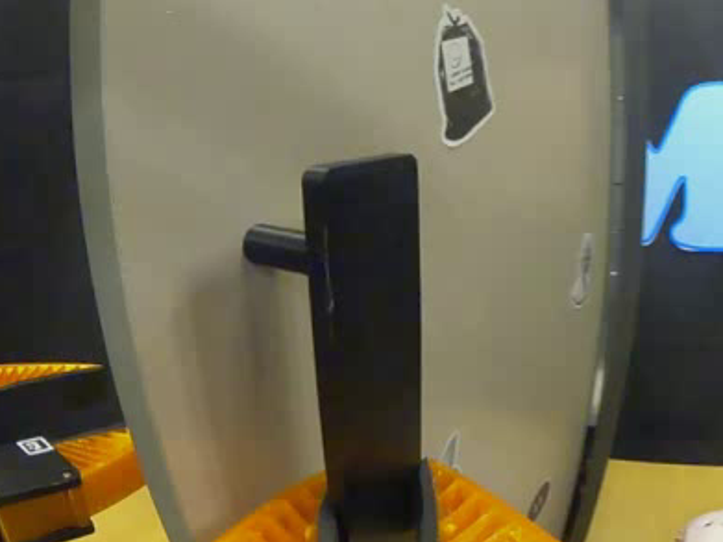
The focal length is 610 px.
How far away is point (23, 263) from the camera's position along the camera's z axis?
1.122 metres

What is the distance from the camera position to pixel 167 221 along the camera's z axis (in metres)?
0.112

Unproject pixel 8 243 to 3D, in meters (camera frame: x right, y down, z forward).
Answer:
(-0.757, -0.045, 1.113)

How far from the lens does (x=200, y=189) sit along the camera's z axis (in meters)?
0.118

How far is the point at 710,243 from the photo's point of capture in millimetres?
833

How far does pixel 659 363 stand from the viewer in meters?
0.885

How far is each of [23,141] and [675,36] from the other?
128.0 centimetres

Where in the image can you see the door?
[337, 78]

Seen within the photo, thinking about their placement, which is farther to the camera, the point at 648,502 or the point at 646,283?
the point at 646,283

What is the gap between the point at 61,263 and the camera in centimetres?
112.3

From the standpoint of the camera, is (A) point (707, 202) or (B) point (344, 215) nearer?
(B) point (344, 215)

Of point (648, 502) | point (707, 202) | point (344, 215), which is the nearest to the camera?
point (344, 215)

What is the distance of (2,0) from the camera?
3.197 ft

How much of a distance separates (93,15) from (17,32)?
1230 millimetres

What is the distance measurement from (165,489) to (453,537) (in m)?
0.065

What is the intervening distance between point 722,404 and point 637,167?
2.304 ft

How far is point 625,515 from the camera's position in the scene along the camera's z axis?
0.652 m

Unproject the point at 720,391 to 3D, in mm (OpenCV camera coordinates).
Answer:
(593, 247, 847)
